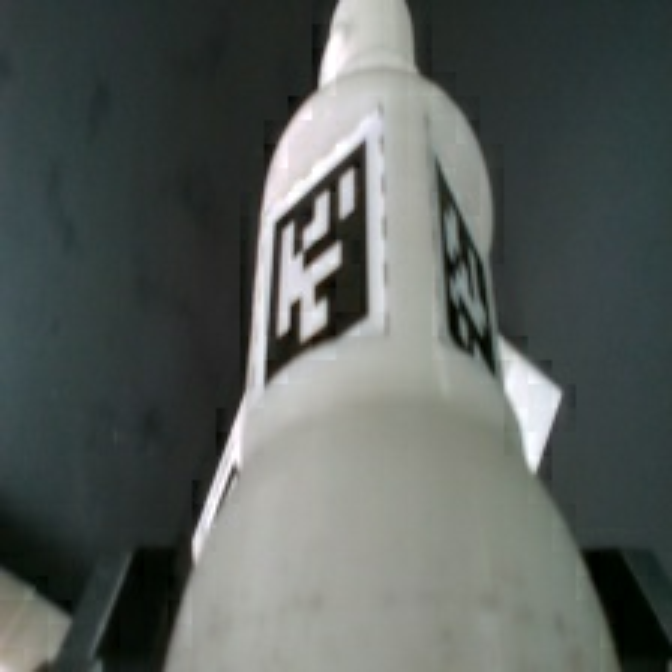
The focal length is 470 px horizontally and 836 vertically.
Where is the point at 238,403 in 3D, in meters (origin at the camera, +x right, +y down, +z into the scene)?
(-0.045, 0.018, 0.207)

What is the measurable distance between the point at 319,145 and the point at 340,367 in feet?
0.098

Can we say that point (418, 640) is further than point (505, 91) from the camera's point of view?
No

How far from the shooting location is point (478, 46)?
0.193 m

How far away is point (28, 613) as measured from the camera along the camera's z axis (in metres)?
0.205

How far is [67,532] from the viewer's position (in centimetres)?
21.1

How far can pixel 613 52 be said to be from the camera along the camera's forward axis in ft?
0.639

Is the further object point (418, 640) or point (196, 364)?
point (196, 364)

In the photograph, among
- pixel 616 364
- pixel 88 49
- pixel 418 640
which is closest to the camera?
pixel 418 640

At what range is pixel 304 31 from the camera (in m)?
0.190

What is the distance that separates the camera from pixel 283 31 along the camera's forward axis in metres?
0.190

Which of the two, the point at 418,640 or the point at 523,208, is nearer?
the point at 418,640

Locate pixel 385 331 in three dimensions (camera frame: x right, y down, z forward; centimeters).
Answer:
(0.6, 0.0, 6.3)

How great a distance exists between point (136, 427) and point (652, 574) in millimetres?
191

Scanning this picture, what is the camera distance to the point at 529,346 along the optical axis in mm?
208

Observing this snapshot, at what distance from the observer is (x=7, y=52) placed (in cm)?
18.8

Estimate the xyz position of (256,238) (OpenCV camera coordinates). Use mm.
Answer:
(-36, -22, 199)

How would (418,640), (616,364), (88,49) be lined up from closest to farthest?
(418,640) → (88,49) → (616,364)

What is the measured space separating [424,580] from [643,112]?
7.94 inches

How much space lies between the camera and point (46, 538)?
211 millimetres

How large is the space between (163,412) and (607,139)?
0.654 feet

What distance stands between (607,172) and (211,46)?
0.546 feet

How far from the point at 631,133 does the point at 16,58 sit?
0.824 ft
